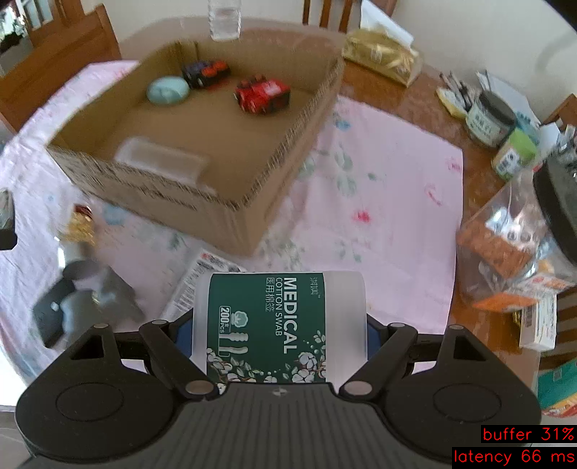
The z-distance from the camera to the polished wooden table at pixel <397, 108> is 33.2 cm.
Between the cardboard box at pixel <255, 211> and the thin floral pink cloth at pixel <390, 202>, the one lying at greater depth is the thin floral pink cloth.
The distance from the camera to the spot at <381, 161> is 27.9 cm.
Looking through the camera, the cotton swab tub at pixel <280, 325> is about 10.6 cm away.
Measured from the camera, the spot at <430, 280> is 22.2 cm away.
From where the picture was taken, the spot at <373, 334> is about 10.6 cm away.
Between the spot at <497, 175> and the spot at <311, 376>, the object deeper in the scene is the spot at <497, 175>.
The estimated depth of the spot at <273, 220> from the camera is 24.1 cm.
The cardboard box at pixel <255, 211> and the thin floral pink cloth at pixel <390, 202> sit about 15.5 cm from each other.
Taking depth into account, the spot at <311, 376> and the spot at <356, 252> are 15.4 cm apart.
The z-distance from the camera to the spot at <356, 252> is 23.2 cm.
